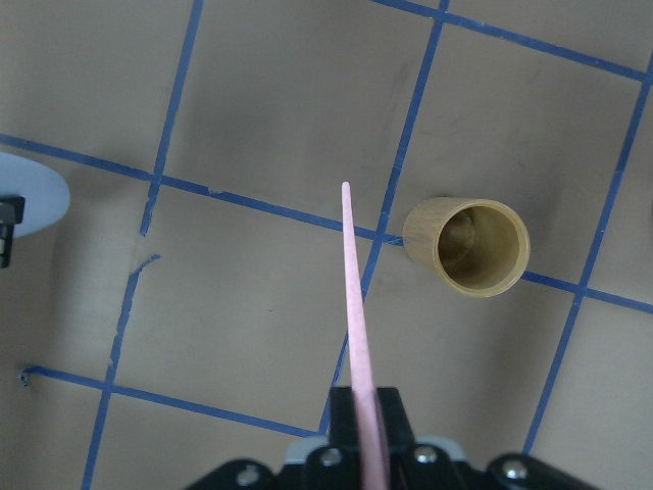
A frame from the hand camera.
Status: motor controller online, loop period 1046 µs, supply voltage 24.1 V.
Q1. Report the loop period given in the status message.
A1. The loop period is 1046 µs.

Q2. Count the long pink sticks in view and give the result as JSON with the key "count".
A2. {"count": 1}

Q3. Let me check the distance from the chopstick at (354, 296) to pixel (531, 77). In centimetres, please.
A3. about 41.1 cm

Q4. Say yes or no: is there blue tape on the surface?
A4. Yes, there is.

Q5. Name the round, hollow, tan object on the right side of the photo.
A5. It is a cup, lying so that its open end is visible.

